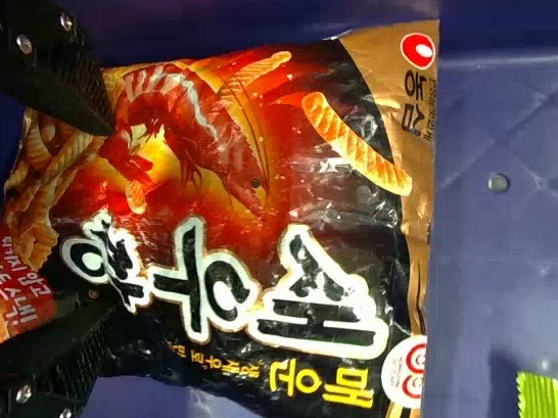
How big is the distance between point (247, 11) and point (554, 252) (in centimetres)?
15.5

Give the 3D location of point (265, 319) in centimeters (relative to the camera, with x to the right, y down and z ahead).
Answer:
(-0.5, 3.8, 13.8)

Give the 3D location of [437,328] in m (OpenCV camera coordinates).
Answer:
(0.064, 0.049, 0.164)

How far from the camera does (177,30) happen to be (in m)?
0.179

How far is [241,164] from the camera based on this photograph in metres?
0.144

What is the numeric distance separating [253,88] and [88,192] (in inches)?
3.20

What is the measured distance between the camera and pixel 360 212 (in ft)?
0.447

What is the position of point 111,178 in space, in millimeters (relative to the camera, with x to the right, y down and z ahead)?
(-68, -13, 163)

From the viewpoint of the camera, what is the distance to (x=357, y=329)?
0.435ft

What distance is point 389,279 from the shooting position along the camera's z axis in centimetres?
13.3

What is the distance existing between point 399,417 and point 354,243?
0.060 metres

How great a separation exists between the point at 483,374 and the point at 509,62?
0.130m

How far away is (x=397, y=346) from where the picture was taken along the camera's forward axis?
132 mm

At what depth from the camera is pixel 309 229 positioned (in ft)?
0.447

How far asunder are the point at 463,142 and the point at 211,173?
108 mm

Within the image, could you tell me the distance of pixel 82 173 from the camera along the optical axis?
169 millimetres

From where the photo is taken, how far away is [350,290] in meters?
0.133
